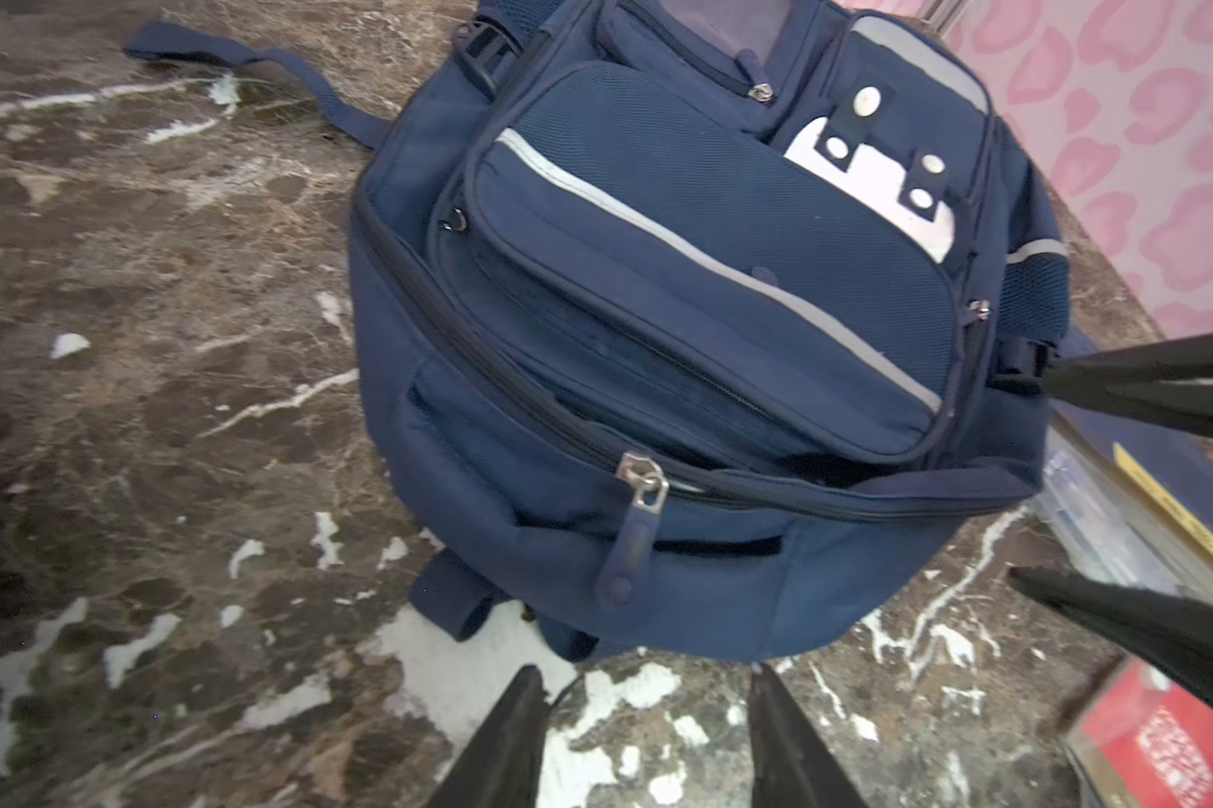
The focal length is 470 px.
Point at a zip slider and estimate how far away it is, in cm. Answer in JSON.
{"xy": [643, 478], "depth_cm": 13.2}
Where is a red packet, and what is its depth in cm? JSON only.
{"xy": [1169, 752], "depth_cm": 24.5}
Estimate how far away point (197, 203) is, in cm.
21.1
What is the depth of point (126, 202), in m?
0.202
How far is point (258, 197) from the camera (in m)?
0.221
